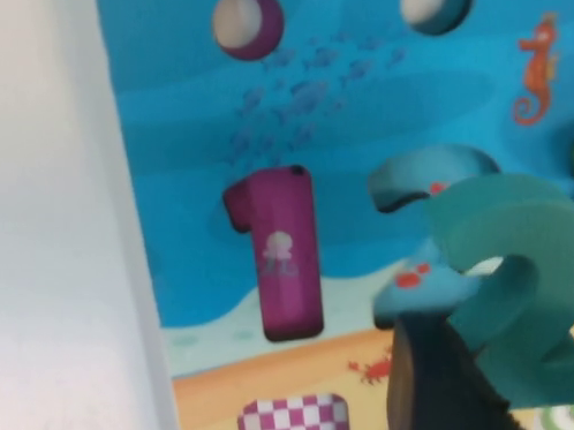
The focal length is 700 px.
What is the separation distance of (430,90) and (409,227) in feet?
0.091

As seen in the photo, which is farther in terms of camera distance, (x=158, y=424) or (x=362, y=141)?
(x=158, y=424)

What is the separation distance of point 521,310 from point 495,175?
2.1 centimetres

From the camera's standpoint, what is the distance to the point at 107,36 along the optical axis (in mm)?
122

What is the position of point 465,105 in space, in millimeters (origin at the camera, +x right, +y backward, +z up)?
(33, -132, 20)

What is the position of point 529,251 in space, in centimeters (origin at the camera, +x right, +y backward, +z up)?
(3.6, -10.8, -0.6)

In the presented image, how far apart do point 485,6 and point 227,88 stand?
4.8 centimetres

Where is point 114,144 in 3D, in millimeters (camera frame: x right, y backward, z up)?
(-34, -137, 14)

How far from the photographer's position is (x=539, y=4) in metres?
0.127

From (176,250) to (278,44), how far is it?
4.5 centimetres

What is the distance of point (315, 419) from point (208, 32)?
9.0 cm

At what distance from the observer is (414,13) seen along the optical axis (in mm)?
127

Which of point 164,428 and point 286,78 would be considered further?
point 164,428

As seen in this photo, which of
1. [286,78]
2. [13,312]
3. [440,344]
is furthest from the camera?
[13,312]

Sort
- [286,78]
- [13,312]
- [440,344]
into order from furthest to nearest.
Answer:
[13,312] > [286,78] > [440,344]

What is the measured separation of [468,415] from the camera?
0.081 m

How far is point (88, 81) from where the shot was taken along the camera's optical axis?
0.434ft

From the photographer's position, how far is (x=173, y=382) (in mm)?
150

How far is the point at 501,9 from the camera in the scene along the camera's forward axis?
12.7 centimetres

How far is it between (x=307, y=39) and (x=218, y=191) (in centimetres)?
3.3

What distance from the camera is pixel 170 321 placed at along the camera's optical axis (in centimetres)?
14.5

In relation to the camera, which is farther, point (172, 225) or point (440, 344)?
point (172, 225)

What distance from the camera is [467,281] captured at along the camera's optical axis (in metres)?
0.147
